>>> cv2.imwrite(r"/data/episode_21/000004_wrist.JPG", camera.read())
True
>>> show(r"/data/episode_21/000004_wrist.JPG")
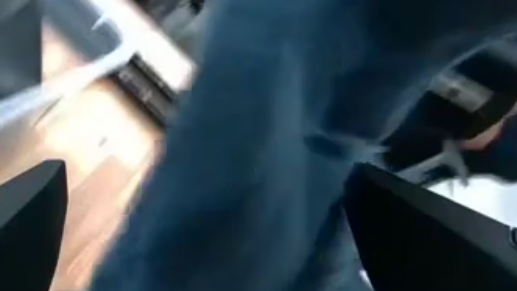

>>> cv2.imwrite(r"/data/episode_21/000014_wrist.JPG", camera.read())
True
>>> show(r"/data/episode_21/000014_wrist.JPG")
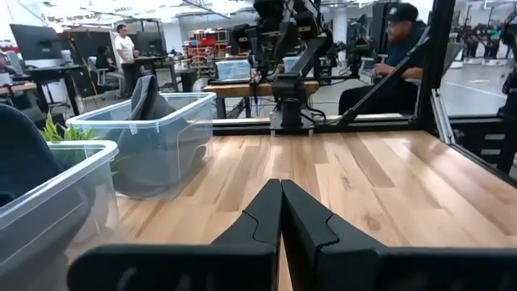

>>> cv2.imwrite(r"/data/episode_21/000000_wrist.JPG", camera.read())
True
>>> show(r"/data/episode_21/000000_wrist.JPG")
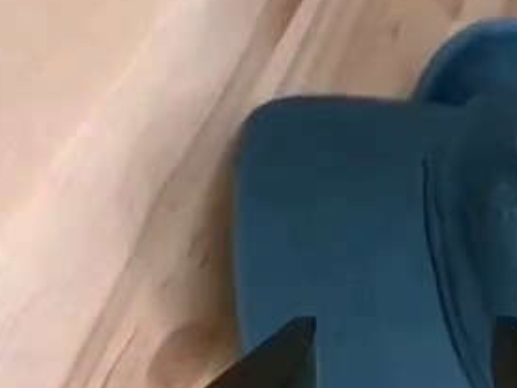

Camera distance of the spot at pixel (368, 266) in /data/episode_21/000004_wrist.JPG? Along the camera's viewing axis, the spot at pixel (368, 266) in /data/episode_21/000004_wrist.JPG is 10.6 centimetres out.
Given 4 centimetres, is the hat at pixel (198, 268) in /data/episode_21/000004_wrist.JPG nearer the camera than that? nope
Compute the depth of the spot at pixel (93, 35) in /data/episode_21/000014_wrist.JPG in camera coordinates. The camera sees the spot at pixel (93, 35) in /data/episode_21/000014_wrist.JPG at a depth of 457.9 centimetres.
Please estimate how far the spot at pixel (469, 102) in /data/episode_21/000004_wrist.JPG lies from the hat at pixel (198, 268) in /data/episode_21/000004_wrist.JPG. Measured in 3D, the distance from the spot at pixel (469, 102) in /data/episode_21/000004_wrist.JPG to the hat at pixel (198, 268) in /data/episode_21/000004_wrist.JPG is 23.6 centimetres.
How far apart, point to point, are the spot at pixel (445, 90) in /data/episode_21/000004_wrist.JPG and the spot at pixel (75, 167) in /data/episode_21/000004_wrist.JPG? The vector from the spot at pixel (445, 90) in /data/episode_21/000004_wrist.JPG to the spot at pixel (75, 167) in /data/episode_21/000004_wrist.JPG has a length of 37.0 centimetres.
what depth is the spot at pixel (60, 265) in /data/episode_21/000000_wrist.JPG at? As far as I can tell, the spot at pixel (60, 265) in /data/episode_21/000000_wrist.JPG is 19.6 centimetres from the camera.
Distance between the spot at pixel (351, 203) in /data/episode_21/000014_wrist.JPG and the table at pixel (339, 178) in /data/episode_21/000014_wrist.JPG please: Going straight from the spot at pixel (351, 203) in /data/episode_21/000014_wrist.JPG to the table at pixel (339, 178) in /data/episode_21/000014_wrist.JPG covers 8.6 centimetres.
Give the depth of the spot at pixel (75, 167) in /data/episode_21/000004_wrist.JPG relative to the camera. The distance from the camera to the spot at pixel (75, 167) in /data/episode_21/000004_wrist.JPG is 51.2 centimetres.
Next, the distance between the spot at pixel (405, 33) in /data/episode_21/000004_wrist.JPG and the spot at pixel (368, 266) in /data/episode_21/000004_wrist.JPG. distance from the spot at pixel (405, 33) in /data/episode_21/000004_wrist.JPG to the spot at pixel (368, 266) in /data/episode_21/000004_wrist.JPG is roughly 4.5 centimetres
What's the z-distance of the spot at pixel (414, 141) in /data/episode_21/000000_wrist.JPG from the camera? From where the picture was taken, the spot at pixel (414, 141) in /data/episode_21/000000_wrist.JPG is about 24.6 centimetres away.
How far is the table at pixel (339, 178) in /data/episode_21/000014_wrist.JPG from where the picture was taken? From the lens, the table at pixel (339, 178) in /data/episode_21/000014_wrist.JPG is about 49.8 centimetres away.
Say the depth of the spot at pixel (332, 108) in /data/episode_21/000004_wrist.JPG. Along the camera's viewing axis, the spot at pixel (332, 108) in /data/episode_21/000004_wrist.JPG is 9.5 centimetres out.
